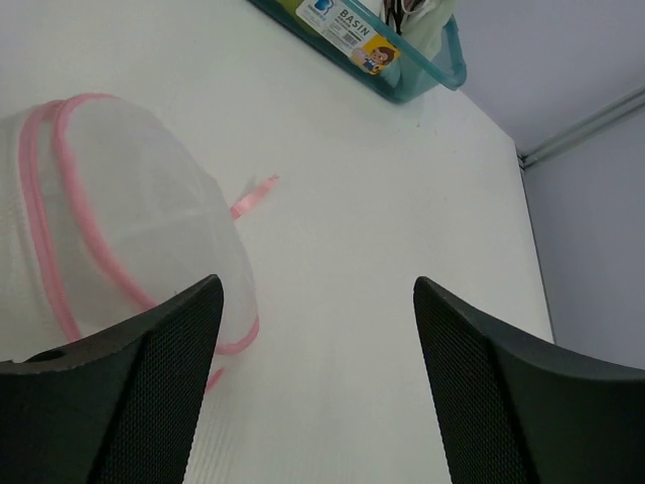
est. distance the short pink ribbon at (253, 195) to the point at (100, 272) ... 17.0 centimeters
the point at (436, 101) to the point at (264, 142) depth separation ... 28.8 centimeters
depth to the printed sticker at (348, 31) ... 44.1 centimeters
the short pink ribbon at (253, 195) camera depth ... 33.2 centimeters
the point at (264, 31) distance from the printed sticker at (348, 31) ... 9.4 centimeters
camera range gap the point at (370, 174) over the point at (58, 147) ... 26.7 centimeters
